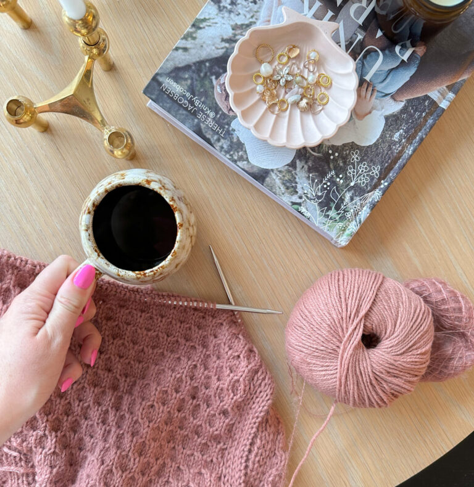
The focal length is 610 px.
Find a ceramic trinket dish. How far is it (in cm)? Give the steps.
Location: (298, 109)
Opposite edges: (283, 7), (303, 146)
Apparent span = sqrt((303 - 283)^2 + (146 - 7)^2) = 140 px
Real span ≈ 12.1 cm
Depth = focal length * real span / apparent span = 610 * 12.1 / 140 = 52.7 cm
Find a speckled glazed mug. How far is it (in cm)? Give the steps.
Location: (178, 214)
Opposite edges: (82, 243), (192, 212)
Apparent span = sqrt((192 - 82)^2 + (243 - 212)^2) = 114 px
Real span ≈ 8.8 cm
Depth = focal length * real span / apparent span = 610 * 8.8 / 114 = 47.1 cm
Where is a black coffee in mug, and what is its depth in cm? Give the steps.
Location: (134, 227)
Opposite edges: (108, 193), (160, 262)
Apparent span = sqrt((160 - 108)^2 + (262 - 193)^2) = 86 px
Real span ≈ 7.1 cm
Depth = focal length * real span / apparent span = 610 * 7.1 / 86 = 50.4 cm
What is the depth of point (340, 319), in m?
0.50
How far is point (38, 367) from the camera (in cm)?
48.9
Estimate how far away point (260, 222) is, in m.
0.55
